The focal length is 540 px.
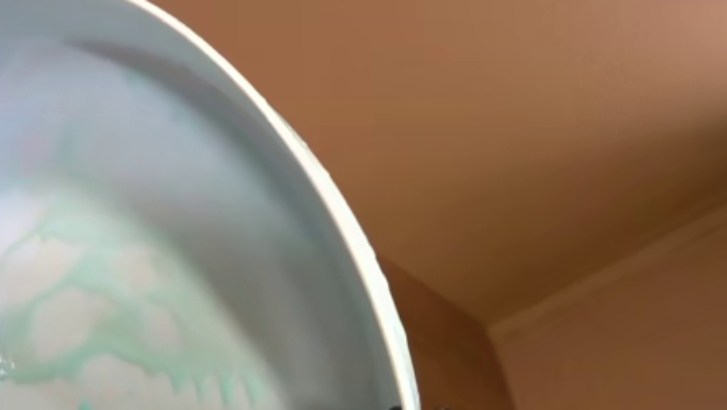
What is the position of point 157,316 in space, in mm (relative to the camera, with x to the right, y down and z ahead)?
(-45, 25, 122)

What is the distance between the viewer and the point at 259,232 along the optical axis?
104 mm

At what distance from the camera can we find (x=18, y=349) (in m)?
0.147

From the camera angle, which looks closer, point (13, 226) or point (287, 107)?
point (13, 226)

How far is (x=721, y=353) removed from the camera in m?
0.675

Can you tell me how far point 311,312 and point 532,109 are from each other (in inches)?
21.36

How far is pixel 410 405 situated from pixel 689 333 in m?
0.794

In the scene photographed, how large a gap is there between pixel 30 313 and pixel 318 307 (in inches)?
3.46

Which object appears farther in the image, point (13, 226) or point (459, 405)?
point (459, 405)

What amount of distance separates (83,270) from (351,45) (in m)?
0.418

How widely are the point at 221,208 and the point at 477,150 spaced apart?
1.784 feet

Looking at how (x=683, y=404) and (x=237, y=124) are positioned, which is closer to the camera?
(x=237, y=124)

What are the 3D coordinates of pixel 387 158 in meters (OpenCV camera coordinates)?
(0.029, -0.052, 0.618)

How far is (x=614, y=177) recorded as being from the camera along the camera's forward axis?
68.3cm

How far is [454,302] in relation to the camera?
85.3 centimetres

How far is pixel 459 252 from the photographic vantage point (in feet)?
2.490

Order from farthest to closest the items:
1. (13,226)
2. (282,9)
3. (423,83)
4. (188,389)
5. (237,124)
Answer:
(423,83) → (282,9) → (13,226) → (188,389) → (237,124)

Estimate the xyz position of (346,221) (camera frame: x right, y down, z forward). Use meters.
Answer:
(-0.003, 0.003, 0.089)

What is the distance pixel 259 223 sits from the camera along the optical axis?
0.103m

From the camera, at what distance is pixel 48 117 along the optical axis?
5.04 inches

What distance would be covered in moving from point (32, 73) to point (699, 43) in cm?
62.6

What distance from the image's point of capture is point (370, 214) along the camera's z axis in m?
0.680

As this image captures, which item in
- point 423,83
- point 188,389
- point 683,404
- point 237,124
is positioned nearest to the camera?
point 237,124
